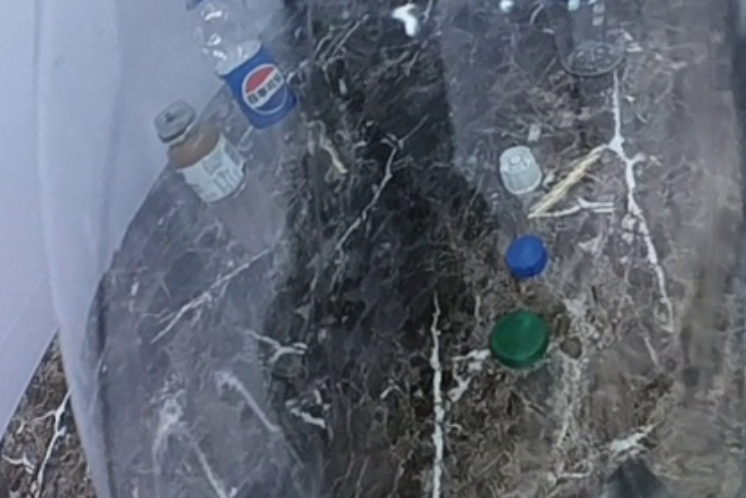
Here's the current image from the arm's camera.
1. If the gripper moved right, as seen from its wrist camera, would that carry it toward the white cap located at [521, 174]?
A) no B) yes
B
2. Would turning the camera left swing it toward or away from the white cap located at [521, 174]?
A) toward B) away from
B
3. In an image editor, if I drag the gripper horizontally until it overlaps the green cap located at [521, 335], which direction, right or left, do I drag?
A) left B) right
B
